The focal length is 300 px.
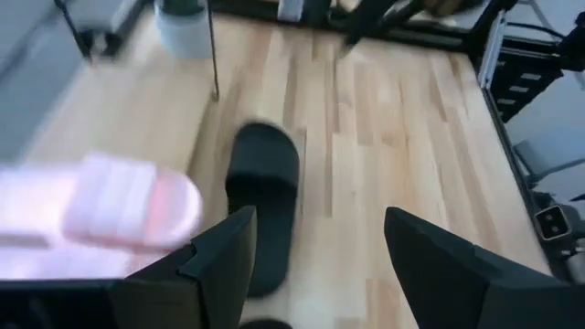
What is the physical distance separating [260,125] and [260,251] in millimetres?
188

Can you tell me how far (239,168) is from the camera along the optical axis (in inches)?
14.98

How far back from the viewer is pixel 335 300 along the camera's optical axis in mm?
375

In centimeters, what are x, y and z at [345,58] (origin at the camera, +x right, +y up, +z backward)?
(10.4, 22.8, -61.8)

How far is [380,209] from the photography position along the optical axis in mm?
448

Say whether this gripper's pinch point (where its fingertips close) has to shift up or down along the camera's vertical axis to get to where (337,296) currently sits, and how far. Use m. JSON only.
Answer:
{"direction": "down", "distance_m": 0.147}

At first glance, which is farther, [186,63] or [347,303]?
[186,63]

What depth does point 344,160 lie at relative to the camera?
486mm

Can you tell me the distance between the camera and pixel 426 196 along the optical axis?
0.470 metres

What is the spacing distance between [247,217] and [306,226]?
0.335m

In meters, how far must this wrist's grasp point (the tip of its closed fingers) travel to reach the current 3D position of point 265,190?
0.287

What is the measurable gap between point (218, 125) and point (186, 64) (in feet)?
0.507

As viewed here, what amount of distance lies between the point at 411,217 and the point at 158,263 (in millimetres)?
73

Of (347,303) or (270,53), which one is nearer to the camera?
(347,303)

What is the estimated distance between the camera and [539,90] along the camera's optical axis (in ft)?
2.393

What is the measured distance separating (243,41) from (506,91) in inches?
26.06

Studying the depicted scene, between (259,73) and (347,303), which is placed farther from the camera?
(259,73)

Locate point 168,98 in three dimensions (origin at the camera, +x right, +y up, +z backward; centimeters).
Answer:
(-19.9, 10.8, -46.3)

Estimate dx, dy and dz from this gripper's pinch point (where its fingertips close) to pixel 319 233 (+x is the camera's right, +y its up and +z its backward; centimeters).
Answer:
(2.4, -7.4, -30.8)

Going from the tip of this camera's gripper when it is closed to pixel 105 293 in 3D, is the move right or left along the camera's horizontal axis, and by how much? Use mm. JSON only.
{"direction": "left", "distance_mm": 32}

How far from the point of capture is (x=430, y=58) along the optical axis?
65.0cm

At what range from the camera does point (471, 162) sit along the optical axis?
515 millimetres

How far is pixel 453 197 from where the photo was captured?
47.4 centimetres

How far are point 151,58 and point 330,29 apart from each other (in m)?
0.375

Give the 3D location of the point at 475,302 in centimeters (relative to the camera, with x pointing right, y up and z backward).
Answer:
(3.7, -2.8, -6.1)
